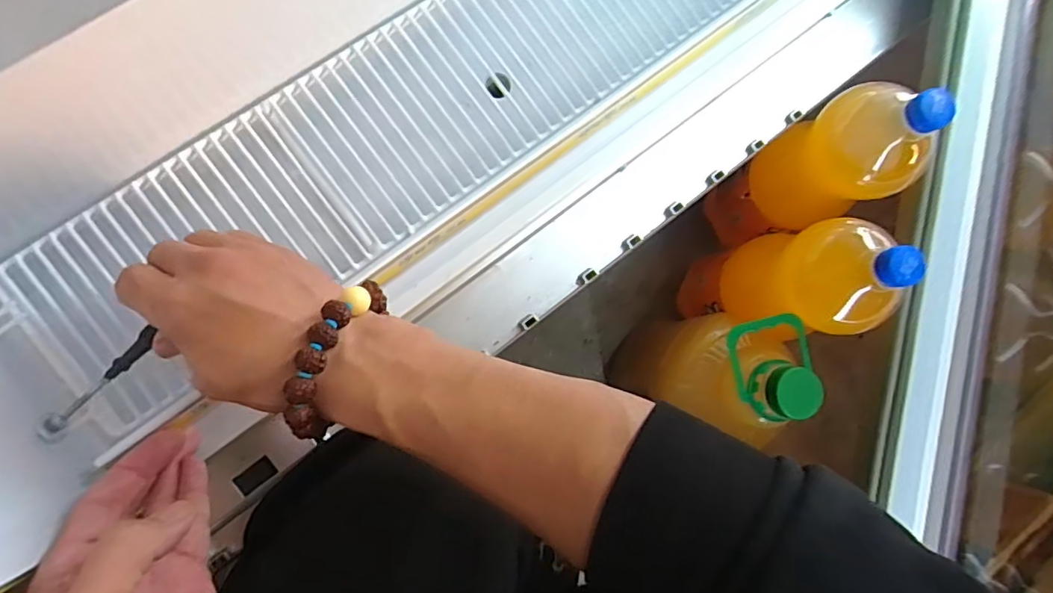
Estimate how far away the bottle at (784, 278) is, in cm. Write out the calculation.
Edges: (698, 261), (913, 286)
Real size ≈ 20.6 cm
Size in the image = √((913 − 698)² + (286 − 261)²) = 216 px
Focal length ≈ 570 px
Depth = focal length × real size / size in the image = 570 × 20.6 / 216 = 54.4 cm
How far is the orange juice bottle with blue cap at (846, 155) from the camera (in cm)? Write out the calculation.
Edges: (719, 241), (949, 92)
Real size ≈ 26.2 cm
Size in the image = √((949 − 719)² + (241 − 92)²) = 274 px
Depth = focal length × real size / size in the image = 570 × 26.2 / 274 = 54.5 cm
